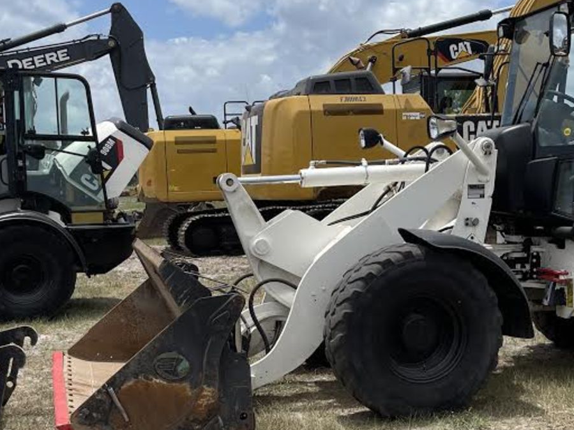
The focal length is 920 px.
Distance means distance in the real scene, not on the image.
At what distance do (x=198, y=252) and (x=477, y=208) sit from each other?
10.1 m

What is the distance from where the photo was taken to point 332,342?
16.3 feet

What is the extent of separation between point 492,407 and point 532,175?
1598mm

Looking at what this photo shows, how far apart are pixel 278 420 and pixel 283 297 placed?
0.86 m

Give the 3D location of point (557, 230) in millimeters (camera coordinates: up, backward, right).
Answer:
(-100, -5820, 1726)

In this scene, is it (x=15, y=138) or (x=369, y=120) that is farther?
(x=369, y=120)

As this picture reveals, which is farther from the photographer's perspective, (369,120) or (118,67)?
(118,67)

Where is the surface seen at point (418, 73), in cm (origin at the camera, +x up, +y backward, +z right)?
(221, -1443, 206)

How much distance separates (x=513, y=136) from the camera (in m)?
6.09

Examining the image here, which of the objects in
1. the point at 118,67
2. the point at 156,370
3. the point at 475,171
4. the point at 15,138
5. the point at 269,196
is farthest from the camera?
the point at 118,67

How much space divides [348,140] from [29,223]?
5321 millimetres

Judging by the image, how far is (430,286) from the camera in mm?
5079

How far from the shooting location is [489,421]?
16.6 feet

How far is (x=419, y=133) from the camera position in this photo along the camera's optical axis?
1346cm

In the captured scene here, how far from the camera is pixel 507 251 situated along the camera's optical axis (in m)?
6.26

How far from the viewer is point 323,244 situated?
5852 mm

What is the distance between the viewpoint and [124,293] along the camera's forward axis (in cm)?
1114

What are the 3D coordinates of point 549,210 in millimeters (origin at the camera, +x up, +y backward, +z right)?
(30, -5870, 1685)

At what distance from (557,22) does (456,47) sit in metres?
11.7

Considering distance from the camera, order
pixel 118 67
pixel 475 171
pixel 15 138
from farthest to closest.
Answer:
pixel 118 67 > pixel 15 138 > pixel 475 171

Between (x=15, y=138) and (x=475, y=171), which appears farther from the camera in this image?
(x=15, y=138)

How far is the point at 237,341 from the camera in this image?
520cm

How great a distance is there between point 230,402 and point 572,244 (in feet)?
8.20
